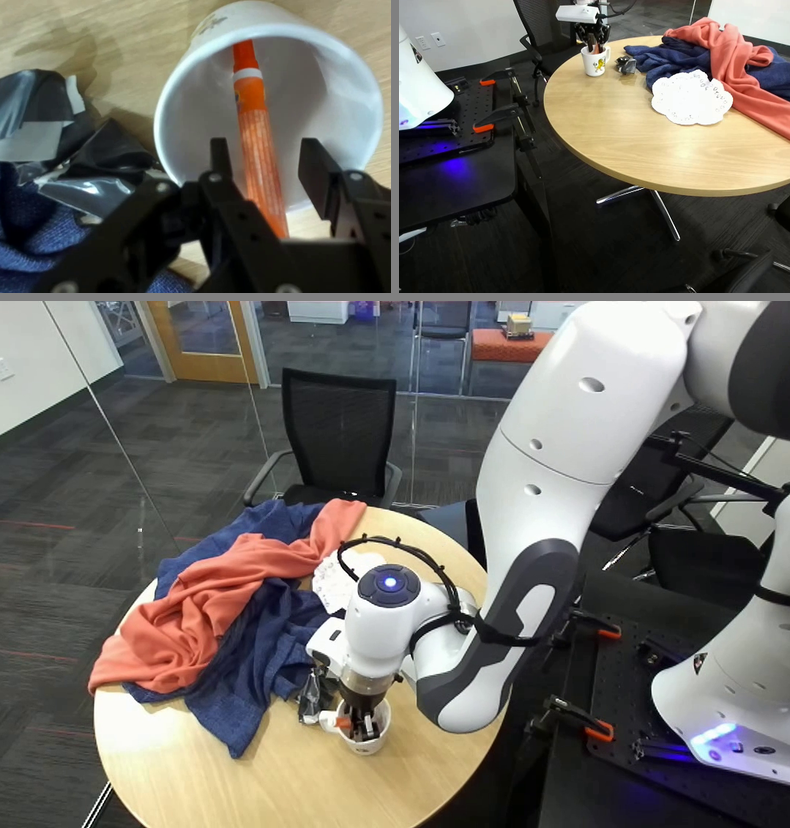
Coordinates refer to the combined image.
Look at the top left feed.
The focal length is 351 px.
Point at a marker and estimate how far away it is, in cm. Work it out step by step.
Pixel: (257, 140)
Endpoints: (241, 143), (271, 138)
Apparent span = √((271 - 241)² + (143 - 138)²) = 30 px
Physical span ≈ 1.5 cm
Depth = focal length · physical span / apparent span = 351 · 1.5 / 30 = 17.6 cm
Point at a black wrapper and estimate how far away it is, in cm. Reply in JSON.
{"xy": [53, 136], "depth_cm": 19.5}
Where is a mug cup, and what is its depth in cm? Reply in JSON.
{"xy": [298, 107], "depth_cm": 20.3}
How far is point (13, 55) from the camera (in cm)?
21.7
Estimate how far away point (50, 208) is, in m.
0.265
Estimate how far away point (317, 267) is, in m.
0.086
